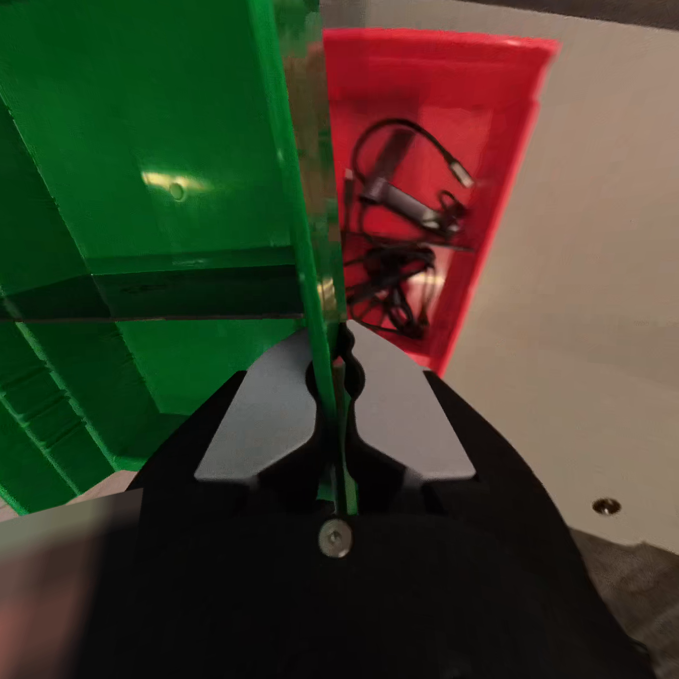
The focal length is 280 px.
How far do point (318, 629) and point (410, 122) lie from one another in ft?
1.30

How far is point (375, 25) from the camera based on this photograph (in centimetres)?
28.9

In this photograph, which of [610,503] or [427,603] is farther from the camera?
[610,503]

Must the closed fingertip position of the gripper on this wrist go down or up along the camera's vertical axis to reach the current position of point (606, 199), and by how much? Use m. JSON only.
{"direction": "up", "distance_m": 0.139}

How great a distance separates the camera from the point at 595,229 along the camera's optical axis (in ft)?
1.02

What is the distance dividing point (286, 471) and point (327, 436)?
36 millimetres

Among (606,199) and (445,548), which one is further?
(606,199)

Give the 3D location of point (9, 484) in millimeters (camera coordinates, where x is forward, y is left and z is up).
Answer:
(167, 193, -85)

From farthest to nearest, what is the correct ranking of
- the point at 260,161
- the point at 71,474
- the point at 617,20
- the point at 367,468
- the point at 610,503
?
the point at 610,503 → the point at 617,20 → the point at 71,474 → the point at 260,161 → the point at 367,468

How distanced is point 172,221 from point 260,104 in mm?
82

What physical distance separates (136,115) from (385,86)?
0.789 ft

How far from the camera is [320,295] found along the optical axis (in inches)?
3.42

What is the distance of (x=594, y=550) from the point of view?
1314 mm

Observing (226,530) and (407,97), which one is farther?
(407,97)

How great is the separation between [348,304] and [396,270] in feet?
0.24

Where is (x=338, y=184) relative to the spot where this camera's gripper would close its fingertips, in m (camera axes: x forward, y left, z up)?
(0.204, 0.000, 0.183)

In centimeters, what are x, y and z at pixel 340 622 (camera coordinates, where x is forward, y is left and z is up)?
(4.1, 0.0, -4.1)

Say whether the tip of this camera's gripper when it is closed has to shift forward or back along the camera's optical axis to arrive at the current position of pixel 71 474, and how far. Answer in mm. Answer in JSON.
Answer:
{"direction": "forward", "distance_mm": 48}

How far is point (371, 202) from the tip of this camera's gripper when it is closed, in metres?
0.20

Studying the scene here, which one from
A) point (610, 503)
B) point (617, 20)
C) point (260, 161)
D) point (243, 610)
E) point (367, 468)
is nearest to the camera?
point (243, 610)

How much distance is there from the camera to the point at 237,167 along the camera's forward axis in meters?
0.15

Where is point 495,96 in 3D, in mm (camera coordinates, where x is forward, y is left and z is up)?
(261, -143, 223)

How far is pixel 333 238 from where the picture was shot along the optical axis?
114 mm

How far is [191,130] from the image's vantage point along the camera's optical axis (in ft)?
0.47

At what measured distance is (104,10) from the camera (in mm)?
129

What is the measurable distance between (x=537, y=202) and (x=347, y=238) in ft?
0.71

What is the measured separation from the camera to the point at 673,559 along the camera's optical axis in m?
1.23
